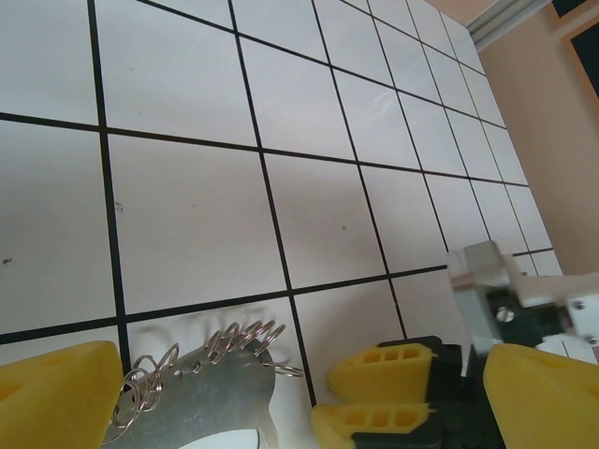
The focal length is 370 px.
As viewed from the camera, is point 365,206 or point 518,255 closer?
point 365,206

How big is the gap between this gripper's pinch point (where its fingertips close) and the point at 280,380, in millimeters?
127

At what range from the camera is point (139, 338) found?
173mm

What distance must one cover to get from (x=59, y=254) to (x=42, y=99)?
8.0cm

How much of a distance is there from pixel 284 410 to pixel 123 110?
190mm

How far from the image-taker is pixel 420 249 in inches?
13.21

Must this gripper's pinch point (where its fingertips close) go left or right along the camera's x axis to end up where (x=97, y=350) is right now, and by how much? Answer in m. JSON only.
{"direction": "left", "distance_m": 0.048}

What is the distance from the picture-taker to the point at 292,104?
0.294 metres

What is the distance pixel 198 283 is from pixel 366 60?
30.6 cm

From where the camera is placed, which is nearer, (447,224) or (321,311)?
(321,311)

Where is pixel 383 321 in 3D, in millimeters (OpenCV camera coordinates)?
(64, 71, 275)

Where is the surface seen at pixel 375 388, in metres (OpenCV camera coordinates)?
(0.046, 0.095, 0.217)

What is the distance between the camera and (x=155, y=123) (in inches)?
8.46

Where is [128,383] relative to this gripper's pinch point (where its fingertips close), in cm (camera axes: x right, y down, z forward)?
(-7.7, 3.6, 7.0)

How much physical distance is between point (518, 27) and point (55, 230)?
779mm

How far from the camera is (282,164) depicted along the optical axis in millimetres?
265

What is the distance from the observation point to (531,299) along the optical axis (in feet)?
0.474

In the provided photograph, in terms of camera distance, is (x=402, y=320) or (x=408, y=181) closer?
(x=402, y=320)

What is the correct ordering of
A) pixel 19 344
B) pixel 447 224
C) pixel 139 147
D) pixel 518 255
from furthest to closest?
pixel 518 255, pixel 447 224, pixel 139 147, pixel 19 344

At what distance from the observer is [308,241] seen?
25.6cm

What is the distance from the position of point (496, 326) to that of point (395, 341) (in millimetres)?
89

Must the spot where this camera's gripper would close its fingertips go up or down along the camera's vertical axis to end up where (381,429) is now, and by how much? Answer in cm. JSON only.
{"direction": "down", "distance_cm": 5.8}

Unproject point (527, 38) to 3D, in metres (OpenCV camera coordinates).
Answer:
(0.400, -0.327, 0.638)

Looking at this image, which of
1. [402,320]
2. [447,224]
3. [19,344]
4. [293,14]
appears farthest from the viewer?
[447,224]

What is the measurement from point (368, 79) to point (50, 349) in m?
0.349

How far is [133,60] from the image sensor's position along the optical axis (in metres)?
0.220

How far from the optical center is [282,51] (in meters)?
0.307
